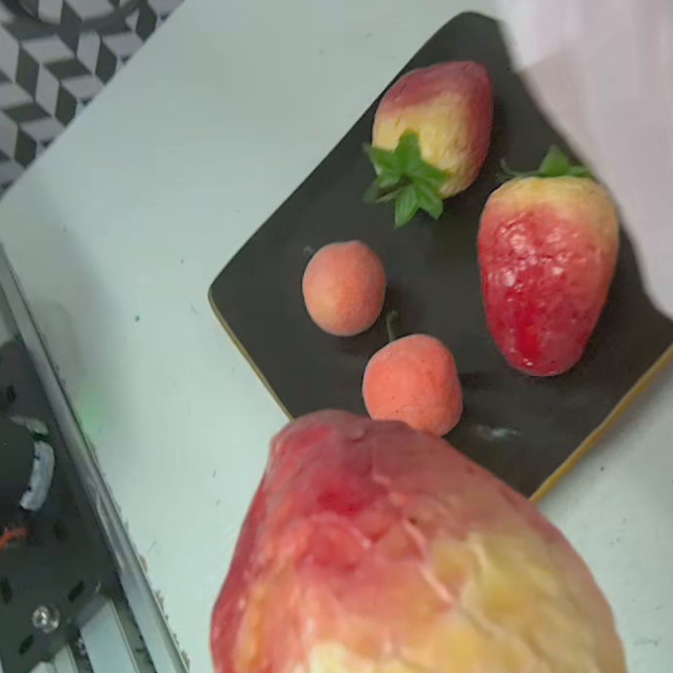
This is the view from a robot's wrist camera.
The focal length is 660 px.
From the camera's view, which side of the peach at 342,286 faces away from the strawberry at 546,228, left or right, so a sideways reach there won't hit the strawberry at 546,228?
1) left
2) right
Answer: 1
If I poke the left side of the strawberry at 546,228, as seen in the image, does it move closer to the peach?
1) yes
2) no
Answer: 2
